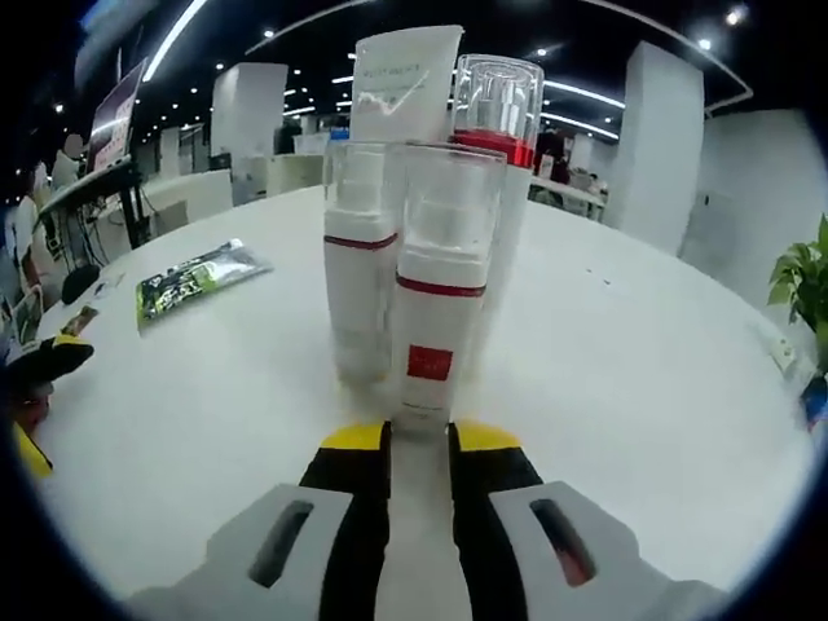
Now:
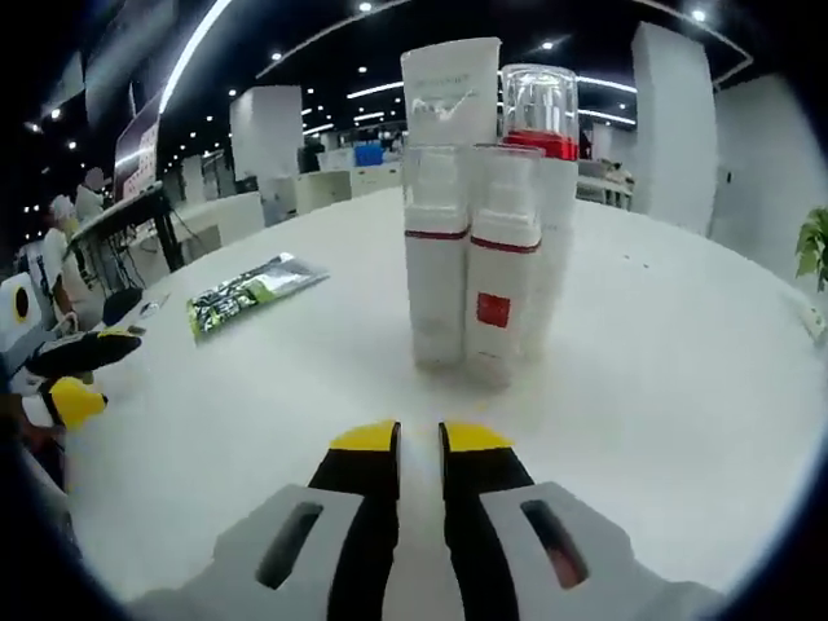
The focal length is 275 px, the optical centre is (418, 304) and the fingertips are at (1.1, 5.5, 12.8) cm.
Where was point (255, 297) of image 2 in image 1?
[199, 285]
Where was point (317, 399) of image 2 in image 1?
[245, 404]
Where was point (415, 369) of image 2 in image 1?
[338, 381]
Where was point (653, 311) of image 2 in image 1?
[609, 331]
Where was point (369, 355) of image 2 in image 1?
[300, 360]
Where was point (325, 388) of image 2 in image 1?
[254, 393]
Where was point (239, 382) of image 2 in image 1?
[175, 378]
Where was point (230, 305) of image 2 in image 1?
[175, 293]
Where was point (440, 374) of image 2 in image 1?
[366, 388]
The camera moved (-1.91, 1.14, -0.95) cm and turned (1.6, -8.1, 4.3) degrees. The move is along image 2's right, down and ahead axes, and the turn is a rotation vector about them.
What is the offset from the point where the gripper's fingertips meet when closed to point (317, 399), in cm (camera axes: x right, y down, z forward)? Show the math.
In image 1: (245, 404)
Lens distortion: too large to triangulate
Depth ~ 15.3 cm
Right of the camera ~ -6.2 cm
Down from the camera ~ 5.8 cm
From the fingertips = (right, down, depth) - fingertips = (-6.2, 5.8, 15.3) - (1.1, 5.5, 12.8) = (-7.3, 0.3, 2.5) cm
Between the fingers? no
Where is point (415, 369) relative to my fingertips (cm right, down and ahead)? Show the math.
In image 1: (338, 381)
Lens distortion: too large to triangulate
Depth ~ 17.3 cm
Right of the camera = (x - centre x) * depth / focal length = (415 - 418) * 17.3 / 275 = -0.2 cm
Down from the camera = (y - centre y) * depth / focal length = (369 - 304) * 17.3 / 275 = 4.1 cm
From the fingertips = (right, down, depth) - fingertips = (-0.2, 4.1, 17.3) - (1.1, 5.5, 12.8) = (-1.3, -1.4, 4.5) cm
Between the fingers? no
